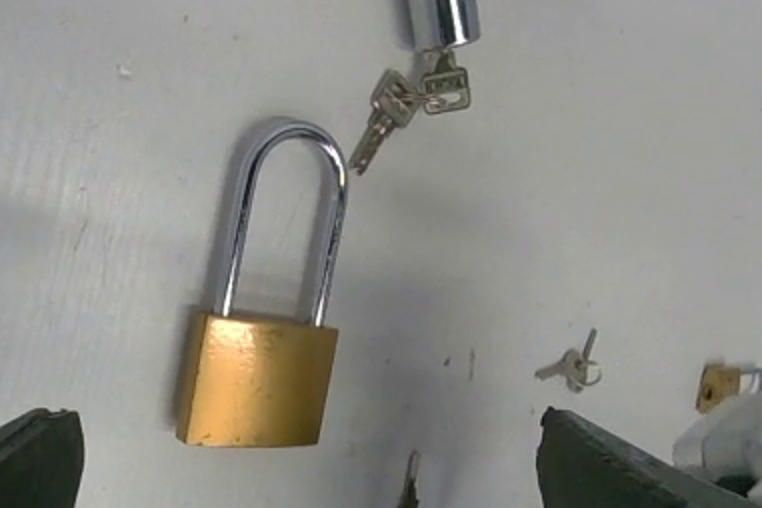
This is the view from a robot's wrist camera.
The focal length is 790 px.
Relative to where the hand is now, is the padlock located at (x=257, y=369) left or right?

left

How far ahead of the fingertips, along the approach axis, is the padlock located at (x=257, y=369)?

3.2 inches

how much to nudge the hand left or right for the small key located at (x=395, y=103)

right 1.2 inches

By how much should the gripper move forward to bring its tips level with the small key located at (x=395, y=103)?

6.8 inches

